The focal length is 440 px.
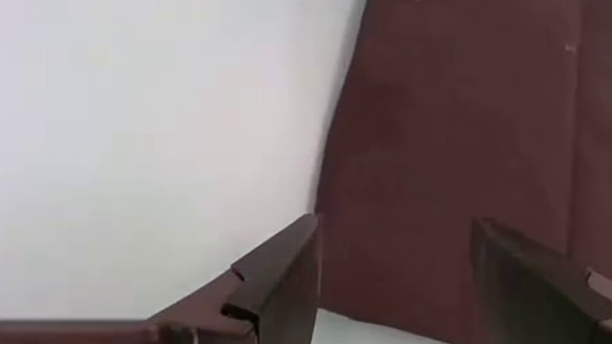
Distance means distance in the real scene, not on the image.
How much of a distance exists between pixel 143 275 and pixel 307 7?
139 millimetres

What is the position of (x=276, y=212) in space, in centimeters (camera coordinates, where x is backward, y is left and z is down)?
(-18.5, 1.2, 1.7)

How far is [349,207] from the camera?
0.185 meters

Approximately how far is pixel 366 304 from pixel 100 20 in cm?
16.2

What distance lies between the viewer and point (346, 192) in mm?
186

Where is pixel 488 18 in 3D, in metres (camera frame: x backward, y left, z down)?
(-0.220, -0.096, -0.081)

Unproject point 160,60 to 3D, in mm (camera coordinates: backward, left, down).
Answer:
(-193, 62, -48)

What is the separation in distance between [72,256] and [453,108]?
17.0cm

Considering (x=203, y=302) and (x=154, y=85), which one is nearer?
(x=203, y=302)

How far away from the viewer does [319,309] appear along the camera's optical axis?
0.169 metres

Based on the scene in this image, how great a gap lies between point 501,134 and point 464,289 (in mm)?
78

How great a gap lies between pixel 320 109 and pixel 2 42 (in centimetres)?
13.0

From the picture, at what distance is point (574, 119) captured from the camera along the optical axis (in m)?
0.213

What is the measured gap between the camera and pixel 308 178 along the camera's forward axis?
0.191m

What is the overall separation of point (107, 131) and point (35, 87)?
3.2cm

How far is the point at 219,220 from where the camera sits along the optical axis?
0.592 feet

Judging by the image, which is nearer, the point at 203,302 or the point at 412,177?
the point at 203,302

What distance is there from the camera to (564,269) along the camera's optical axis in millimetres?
71

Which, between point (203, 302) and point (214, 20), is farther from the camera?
point (214, 20)

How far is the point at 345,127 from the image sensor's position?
7.66 inches

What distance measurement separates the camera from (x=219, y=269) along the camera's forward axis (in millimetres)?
176
